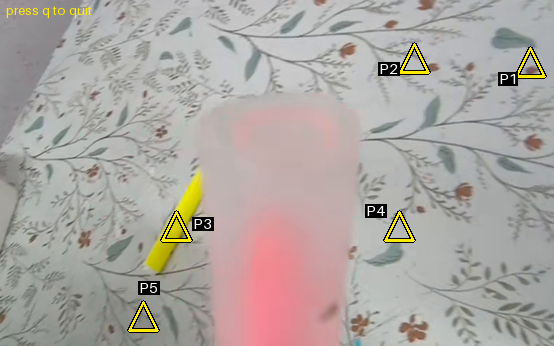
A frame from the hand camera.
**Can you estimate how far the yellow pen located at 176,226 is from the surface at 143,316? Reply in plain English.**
Roughly 3.0 inches in a straight line.

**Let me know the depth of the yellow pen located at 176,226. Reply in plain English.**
Its depth is about 16.2 inches.

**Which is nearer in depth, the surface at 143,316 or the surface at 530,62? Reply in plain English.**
Should be the surface at 530,62.

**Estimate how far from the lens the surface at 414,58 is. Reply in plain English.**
Roughly 15.4 inches.

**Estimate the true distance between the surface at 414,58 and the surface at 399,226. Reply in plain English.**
My estimate is 5.4 inches.

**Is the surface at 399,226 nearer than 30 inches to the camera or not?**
Yes.

